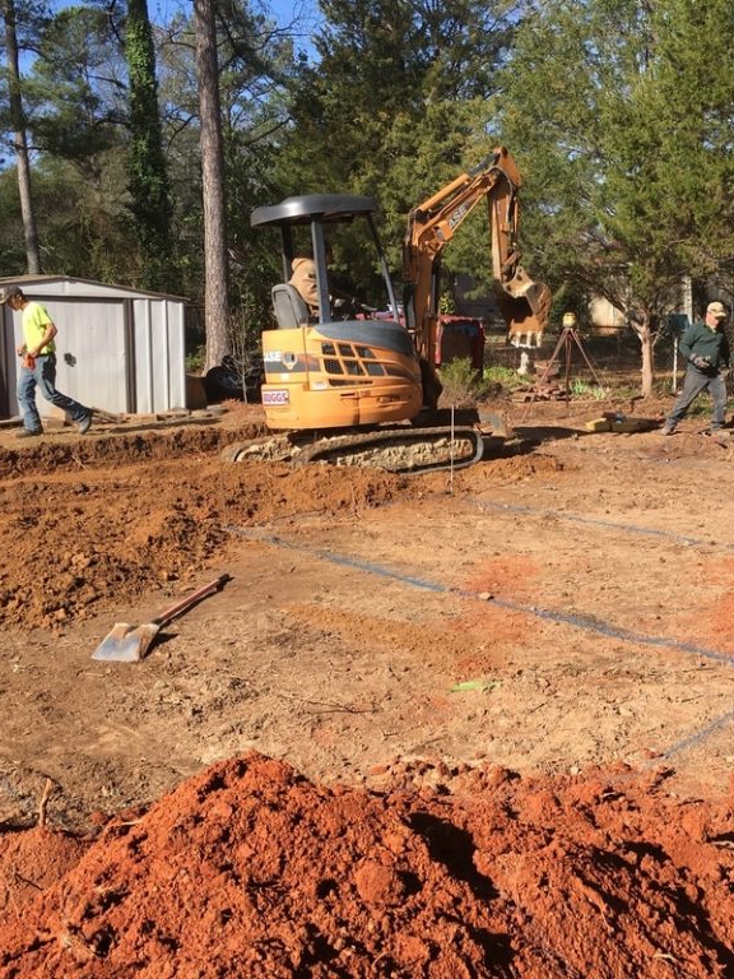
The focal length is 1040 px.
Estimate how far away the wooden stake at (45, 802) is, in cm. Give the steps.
Edges: (49, 777), (39, 828)
True span ≈ 21.4 cm
Span in the image = sqrt((49 - 39)^2 + (828 - 777)^2) = 52 px
Depth = focal length * true span / span in the image = 1040 * 21.4 / 52 = 428.0 cm
